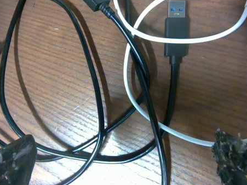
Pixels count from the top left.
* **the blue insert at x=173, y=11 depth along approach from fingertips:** 7.0 centimetres
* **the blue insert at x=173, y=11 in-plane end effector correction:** Right 3.7 centimetres, up 7.0 centimetres
